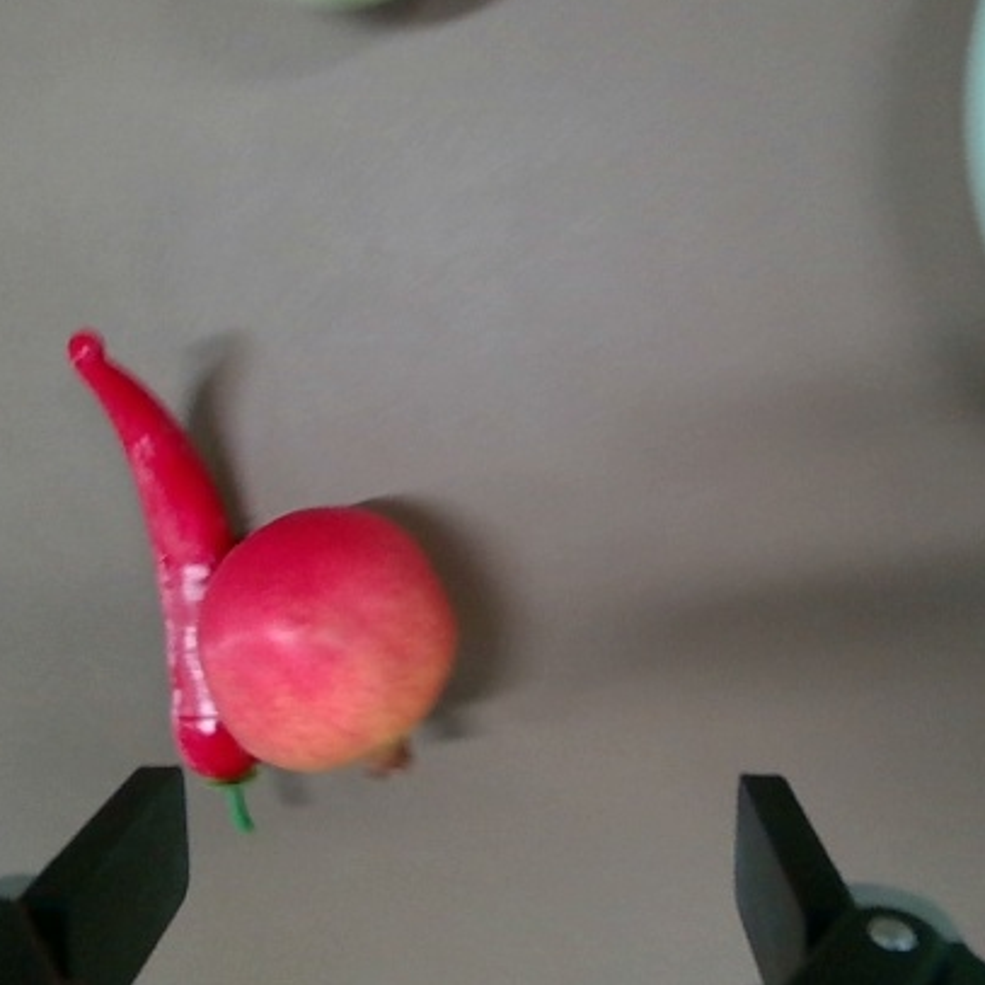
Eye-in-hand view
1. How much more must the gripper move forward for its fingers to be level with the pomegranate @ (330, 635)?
The pomegranate @ (330, 635) is 9 cm ahead.
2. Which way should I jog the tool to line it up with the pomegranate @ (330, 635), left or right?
The pomegranate @ (330, 635)? left.
